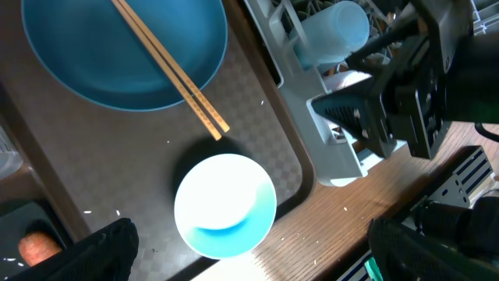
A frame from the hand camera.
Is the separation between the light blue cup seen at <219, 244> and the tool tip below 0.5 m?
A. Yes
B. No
A
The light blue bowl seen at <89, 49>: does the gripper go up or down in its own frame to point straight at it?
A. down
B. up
B
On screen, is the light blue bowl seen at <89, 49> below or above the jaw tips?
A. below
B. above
B
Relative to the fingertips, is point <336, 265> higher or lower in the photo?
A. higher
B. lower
B
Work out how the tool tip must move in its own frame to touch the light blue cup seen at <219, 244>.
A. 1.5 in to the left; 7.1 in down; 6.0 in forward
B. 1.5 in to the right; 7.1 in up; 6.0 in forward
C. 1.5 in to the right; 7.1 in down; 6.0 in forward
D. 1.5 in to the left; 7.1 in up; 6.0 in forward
A
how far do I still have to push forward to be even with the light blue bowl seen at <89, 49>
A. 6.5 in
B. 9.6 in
B
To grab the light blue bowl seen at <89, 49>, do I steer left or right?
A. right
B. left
B
